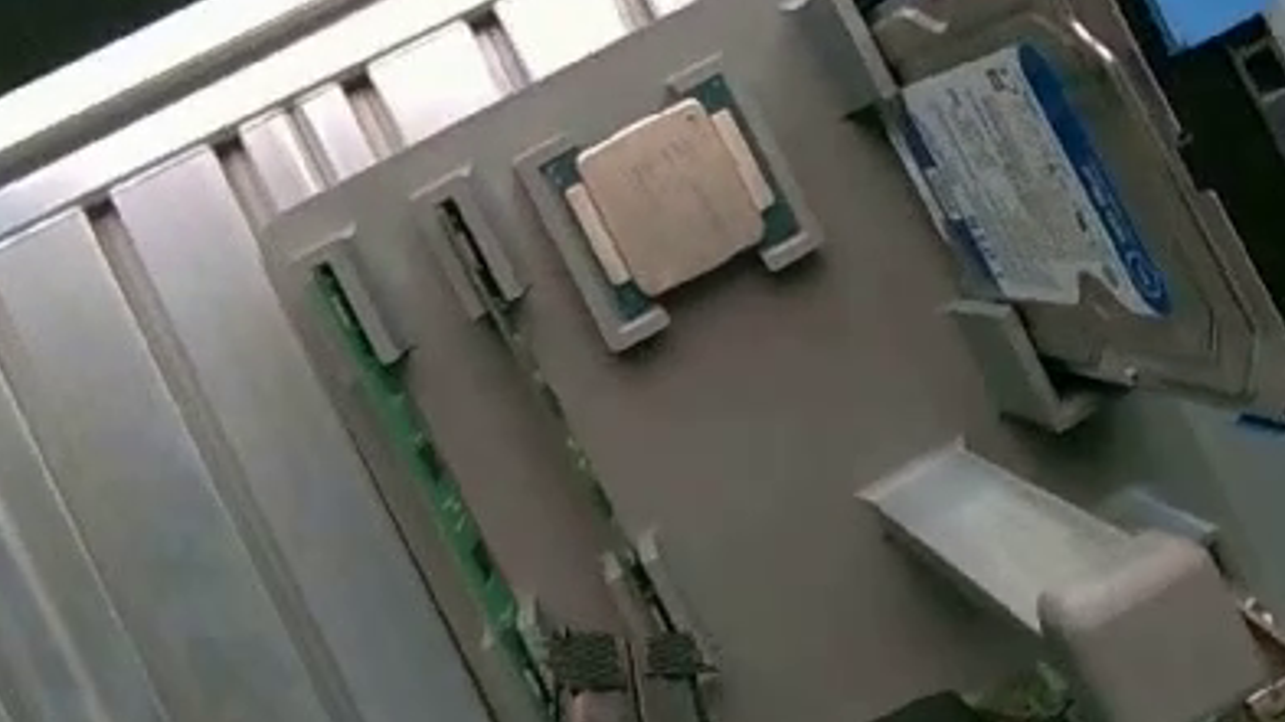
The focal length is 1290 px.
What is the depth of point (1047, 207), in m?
0.271
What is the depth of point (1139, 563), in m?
0.221
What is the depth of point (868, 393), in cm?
35.5
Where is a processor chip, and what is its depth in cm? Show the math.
Position in the image: (671, 200)
Edge pixels: (589, 238), (753, 156)
Apparent span = sqrt((753 - 589)**2 + (238 - 156)**2) = 183 px
True span ~ 4.9 cm
Depth = focal length * true span / apparent span = 1290 * 4.9 / 183 = 34.5 cm
